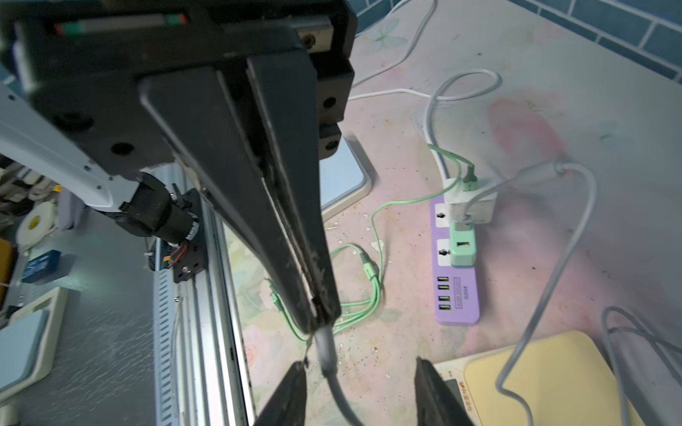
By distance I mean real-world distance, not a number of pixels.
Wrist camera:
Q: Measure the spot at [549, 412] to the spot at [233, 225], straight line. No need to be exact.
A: 12 in
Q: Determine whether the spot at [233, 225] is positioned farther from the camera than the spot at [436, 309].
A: No
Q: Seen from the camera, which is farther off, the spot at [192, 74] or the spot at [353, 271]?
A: The spot at [353, 271]
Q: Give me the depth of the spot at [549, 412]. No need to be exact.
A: 9 in
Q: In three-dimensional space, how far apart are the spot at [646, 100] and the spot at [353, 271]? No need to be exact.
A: 19 in
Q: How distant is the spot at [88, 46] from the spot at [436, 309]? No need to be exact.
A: 13 in
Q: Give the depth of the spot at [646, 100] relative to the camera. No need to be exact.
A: 14 in
